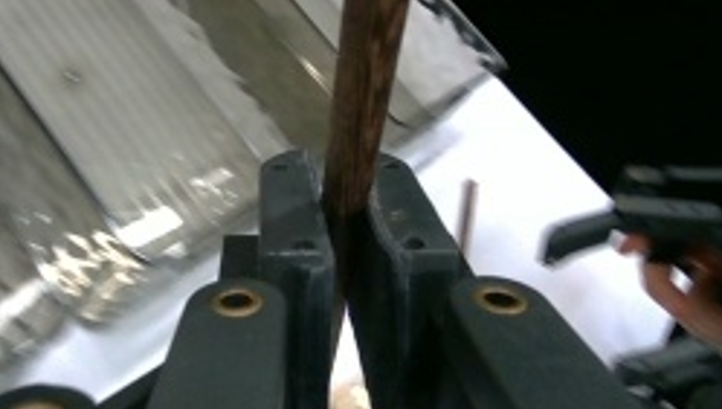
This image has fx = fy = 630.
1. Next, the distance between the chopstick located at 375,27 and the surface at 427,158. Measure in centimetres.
Around 41.6cm.
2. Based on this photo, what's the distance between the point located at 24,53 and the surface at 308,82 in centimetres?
Around 15.7cm.
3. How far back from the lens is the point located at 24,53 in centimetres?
Around 31.9cm.
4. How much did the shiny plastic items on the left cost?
I can't tell from the photo.
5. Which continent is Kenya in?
Kenya is in Africa.
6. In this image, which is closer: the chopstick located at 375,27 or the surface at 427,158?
The chopstick located at 375,27.
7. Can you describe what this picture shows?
A dark gripper holds a brown wooden stick over a white surface, with shiny clear plastic items on the left and a hand near another dark device on the right.
